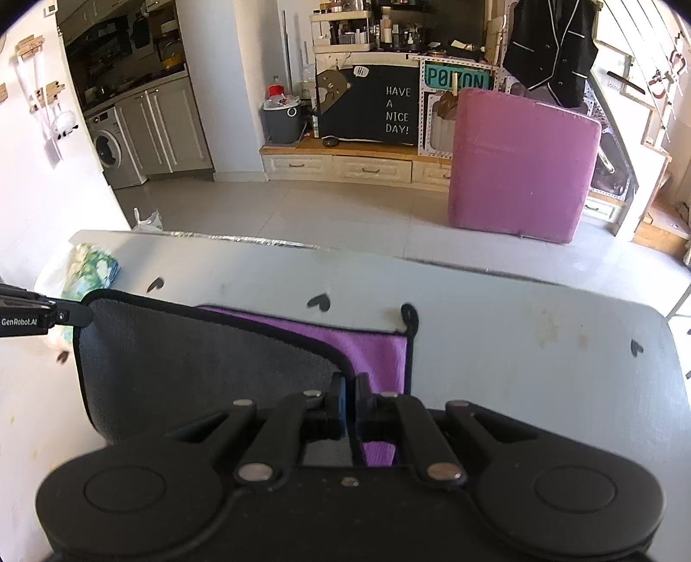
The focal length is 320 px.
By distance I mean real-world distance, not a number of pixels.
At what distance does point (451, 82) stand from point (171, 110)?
187.7 centimetres

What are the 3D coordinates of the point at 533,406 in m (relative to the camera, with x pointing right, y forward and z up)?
(0.181, 0.272, -0.107)

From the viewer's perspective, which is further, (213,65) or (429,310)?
(213,65)

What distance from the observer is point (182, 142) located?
1965 millimetres

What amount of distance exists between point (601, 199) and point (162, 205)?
3.02m

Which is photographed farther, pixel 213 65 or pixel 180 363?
pixel 213 65

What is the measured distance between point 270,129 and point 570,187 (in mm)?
1817

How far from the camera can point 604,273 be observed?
1378 millimetres

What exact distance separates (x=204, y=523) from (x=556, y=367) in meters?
0.36

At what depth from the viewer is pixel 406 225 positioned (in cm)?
164.7

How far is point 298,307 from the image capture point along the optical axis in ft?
1.22

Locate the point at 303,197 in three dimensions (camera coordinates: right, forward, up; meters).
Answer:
(-0.296, 1.876, 0.621)

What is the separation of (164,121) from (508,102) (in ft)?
7.45

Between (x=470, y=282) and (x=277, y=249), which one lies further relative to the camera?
(x=277, y=249)

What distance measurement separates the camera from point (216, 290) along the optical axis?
1.309ft

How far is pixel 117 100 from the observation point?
1.66 metres

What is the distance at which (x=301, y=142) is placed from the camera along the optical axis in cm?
189.0

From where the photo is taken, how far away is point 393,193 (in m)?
1.85

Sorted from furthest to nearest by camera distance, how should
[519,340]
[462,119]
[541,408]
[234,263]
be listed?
[462,119]
[234,263]
[519,340]
[541,408]

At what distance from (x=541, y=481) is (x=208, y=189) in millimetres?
2450

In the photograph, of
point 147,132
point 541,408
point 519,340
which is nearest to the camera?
point 541,408

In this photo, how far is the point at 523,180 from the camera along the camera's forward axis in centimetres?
134.3

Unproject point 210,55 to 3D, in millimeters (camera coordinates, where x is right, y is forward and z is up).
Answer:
(-859, 1383, 1478)
